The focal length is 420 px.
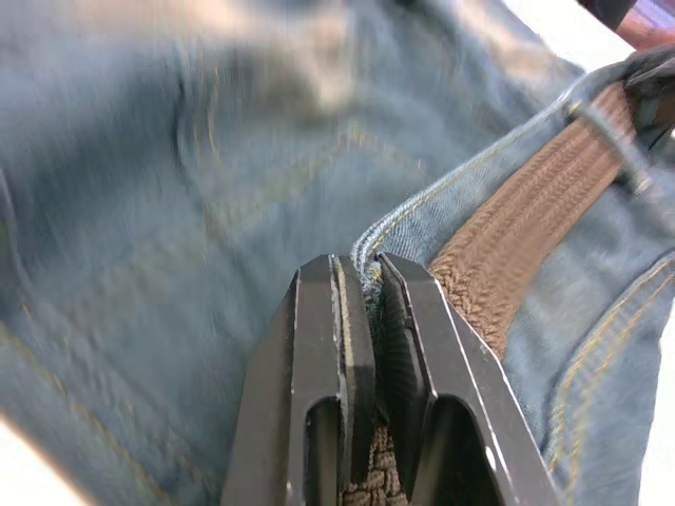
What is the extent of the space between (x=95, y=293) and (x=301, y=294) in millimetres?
52

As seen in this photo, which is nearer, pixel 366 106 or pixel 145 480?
pixel 145 480

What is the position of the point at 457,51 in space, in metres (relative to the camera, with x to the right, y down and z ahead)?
(0.063, -0.104, 0.212)

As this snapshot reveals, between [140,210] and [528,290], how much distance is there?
0.110 meters

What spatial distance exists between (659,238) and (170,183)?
173mm

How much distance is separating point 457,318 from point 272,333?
0.098 ft

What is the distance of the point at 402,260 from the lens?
0.084 meters

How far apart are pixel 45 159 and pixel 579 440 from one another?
148 mm

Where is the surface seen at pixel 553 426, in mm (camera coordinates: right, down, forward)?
(55, 44, 104)

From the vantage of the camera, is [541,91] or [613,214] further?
[541,91]

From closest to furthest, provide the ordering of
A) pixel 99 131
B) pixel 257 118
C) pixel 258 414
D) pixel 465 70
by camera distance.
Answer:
pixel 258 414 → pixel 99 131 → pixel 257 118 → pixel 465 70

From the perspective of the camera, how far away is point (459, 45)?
215 mm

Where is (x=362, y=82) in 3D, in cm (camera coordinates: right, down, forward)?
(1.1, -7.1, 17.3)

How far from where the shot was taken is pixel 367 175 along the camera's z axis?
14.6 cm

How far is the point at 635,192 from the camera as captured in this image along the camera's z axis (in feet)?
0.535

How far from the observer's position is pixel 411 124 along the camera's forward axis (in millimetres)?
175

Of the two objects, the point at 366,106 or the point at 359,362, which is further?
the point at 366,106

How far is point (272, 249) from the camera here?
115 millimetres

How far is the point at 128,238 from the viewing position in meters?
0.101

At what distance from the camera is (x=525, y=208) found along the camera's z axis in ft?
0.433

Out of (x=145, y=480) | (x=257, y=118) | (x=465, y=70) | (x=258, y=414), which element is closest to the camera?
(x=258, y=414)

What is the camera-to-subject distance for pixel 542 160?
149 mm
